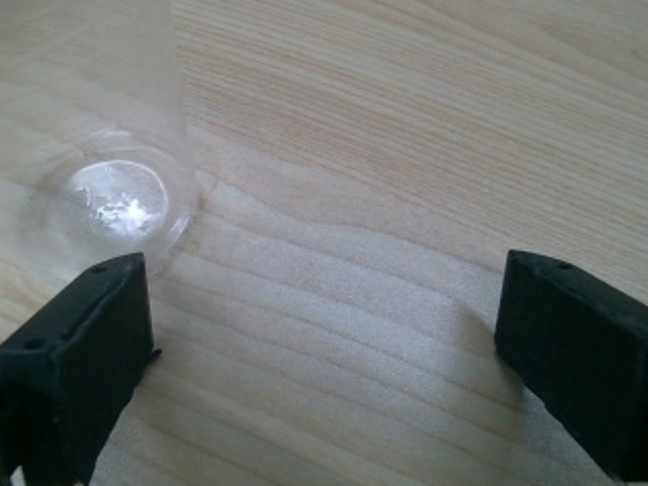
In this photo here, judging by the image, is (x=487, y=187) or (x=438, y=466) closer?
(x=438, y=466)

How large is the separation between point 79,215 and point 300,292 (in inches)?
2.54

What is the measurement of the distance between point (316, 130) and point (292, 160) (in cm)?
1.4

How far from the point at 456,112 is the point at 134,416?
0.127m

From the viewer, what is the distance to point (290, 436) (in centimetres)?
9.5

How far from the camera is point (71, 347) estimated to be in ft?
0.189

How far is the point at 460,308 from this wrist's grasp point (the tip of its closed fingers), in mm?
36

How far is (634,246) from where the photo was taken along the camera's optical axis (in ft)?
0.415

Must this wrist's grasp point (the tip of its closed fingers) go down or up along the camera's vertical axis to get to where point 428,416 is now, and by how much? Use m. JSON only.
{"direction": "down", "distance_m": 0.030}

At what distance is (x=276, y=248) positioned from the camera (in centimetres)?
11.6

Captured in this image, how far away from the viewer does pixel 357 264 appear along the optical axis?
116 millimetres

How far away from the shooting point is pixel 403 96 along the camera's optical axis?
14.7 cm

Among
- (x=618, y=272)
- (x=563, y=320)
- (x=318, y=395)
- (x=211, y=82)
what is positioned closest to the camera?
(x=563, y=320)

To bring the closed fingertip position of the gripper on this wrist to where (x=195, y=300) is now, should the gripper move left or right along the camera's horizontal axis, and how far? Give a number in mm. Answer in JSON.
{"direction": "left", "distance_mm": 31}

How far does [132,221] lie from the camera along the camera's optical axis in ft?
0.380

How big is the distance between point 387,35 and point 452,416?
5.07 inches

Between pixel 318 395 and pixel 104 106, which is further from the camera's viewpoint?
pixel 104 106

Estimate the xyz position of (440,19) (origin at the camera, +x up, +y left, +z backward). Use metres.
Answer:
(0.083, -0.043, -0.167)

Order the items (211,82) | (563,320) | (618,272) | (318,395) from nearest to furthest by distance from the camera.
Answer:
(563,320) → (318,395) → (618,272) → (211,82)

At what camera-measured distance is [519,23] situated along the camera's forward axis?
170 millimetres

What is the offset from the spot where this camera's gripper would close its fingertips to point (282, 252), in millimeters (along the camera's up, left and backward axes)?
(6, 10, -3)

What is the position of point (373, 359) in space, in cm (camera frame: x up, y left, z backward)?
(-2.7, -1.1, -10.5)

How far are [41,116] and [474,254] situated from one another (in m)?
0.136

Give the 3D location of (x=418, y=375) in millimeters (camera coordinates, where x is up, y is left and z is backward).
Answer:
(-31, -22, -104)

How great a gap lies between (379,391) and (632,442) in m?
0.047

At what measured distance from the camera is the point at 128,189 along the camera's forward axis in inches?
4.74

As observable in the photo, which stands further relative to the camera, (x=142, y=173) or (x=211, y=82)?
(x=211, y=82)
